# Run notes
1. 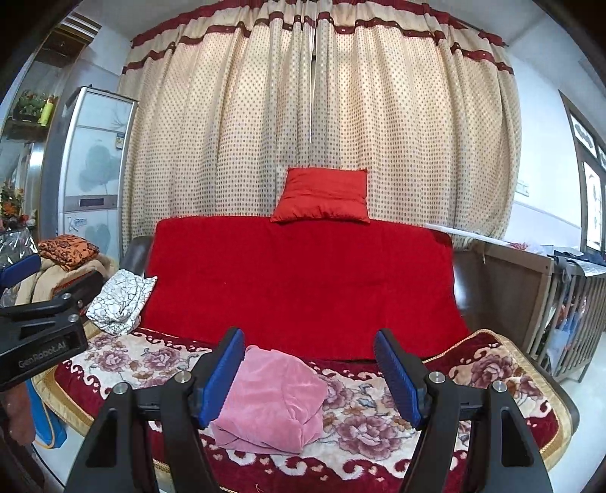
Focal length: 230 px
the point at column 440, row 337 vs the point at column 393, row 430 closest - The point at column 393, row 430
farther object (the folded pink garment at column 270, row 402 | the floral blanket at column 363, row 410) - The floral blanket
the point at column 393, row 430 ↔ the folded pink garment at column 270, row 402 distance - 282 mm
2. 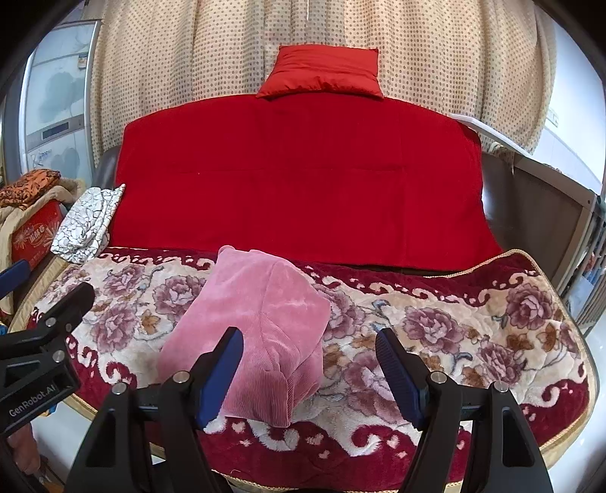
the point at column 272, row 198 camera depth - 615 mm
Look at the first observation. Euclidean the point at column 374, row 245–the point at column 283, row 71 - 1095 mm
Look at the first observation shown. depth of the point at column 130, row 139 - 1036 mm
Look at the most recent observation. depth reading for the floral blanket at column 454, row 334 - 391 mm
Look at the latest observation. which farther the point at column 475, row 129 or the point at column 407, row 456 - The point at column 475, row 129
